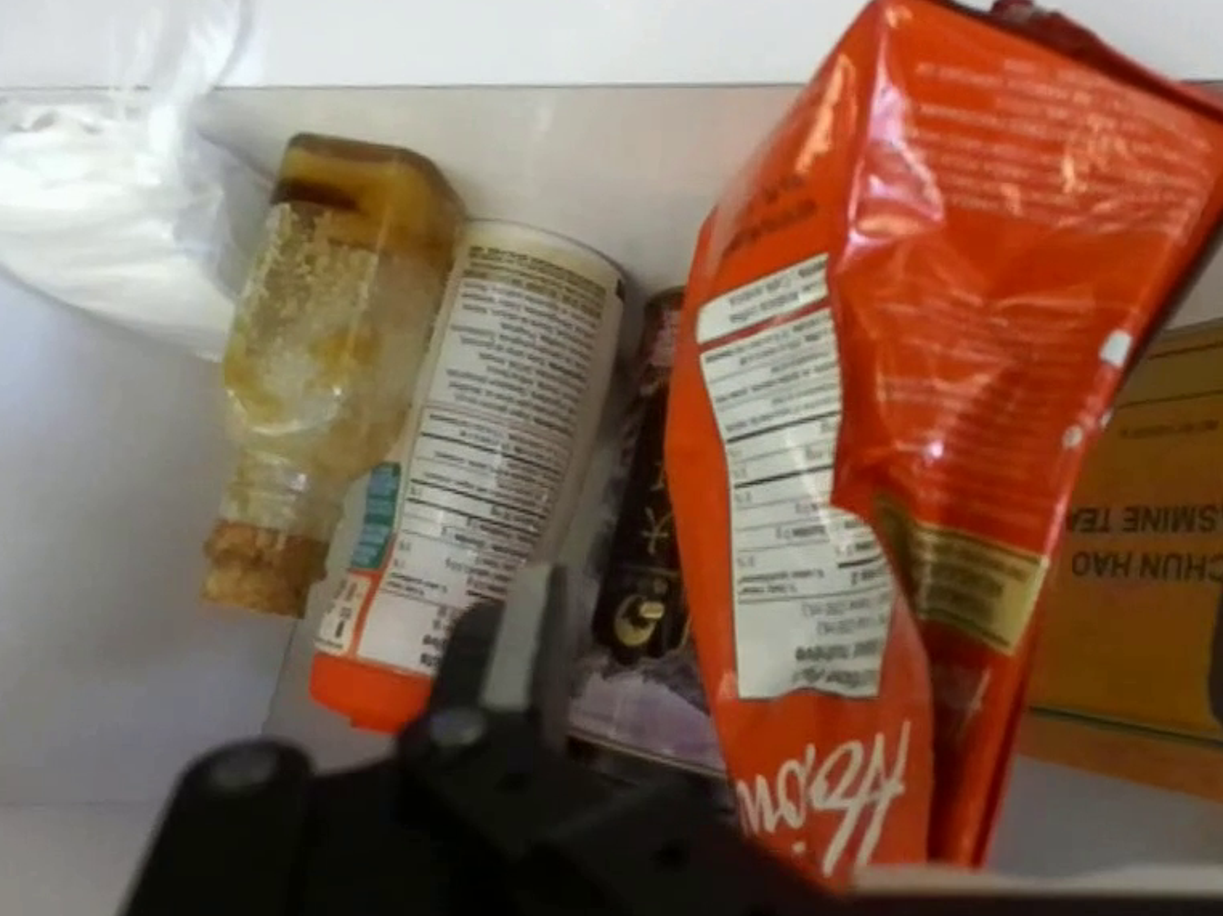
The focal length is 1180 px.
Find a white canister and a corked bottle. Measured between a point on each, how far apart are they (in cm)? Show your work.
White canister: pixel (493, 430), depth ≈ 32.2 cm
Corked bottle: pixel (333, 368), depth ≈ 29.4 cm
Offset across the image ≈ 3.9 cm
Depth offset = 32.2 - 29.4 = 2.8 cm
Distance = sqrt(offset across the image^2 + depth offset^2) = sqrt(3.9^2 + 2.8^2) = 4.8 cm
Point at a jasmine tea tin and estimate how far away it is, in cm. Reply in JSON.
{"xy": [1191, 543], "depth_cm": 27.1}
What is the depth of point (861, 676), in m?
0.177
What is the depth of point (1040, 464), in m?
0.173
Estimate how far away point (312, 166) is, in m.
0.304
